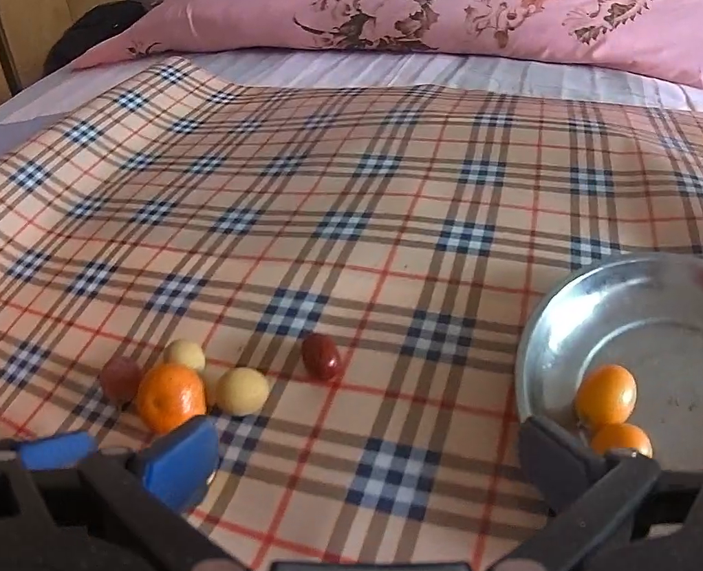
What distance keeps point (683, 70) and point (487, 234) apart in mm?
580

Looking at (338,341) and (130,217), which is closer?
(338,341)

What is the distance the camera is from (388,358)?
0.306 meters

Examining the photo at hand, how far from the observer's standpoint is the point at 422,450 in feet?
0.839

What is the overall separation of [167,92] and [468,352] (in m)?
0.605

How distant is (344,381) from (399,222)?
155 mm

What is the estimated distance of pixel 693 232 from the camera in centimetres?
33.5

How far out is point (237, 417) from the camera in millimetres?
289

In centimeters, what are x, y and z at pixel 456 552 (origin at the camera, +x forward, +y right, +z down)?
(21.2, 4.8, 12.3)

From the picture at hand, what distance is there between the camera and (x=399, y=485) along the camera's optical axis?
242 millimetres

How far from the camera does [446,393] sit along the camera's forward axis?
0.281 m

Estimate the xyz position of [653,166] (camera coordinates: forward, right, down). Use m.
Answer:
(0.402, 0.273, -0.111)

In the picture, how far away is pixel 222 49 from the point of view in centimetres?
88.0

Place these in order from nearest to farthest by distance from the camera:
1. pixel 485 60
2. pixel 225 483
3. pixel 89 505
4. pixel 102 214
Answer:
pixel 89 505 → pixel 225 483 → pixel 102 214 → pixel 485 60

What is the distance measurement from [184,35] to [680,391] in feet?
3.184

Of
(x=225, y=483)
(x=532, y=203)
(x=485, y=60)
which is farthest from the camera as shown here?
(x=485, y=60)

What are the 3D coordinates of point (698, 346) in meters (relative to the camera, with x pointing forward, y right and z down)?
(0.274, 0.222, 0.037)

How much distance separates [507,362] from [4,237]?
1.633 feet

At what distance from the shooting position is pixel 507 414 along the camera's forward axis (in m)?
0.265

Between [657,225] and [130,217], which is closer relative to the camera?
[657,225]

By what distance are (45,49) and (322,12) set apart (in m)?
1.661

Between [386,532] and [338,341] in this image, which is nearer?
[386,532]

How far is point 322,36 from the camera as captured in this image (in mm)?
799
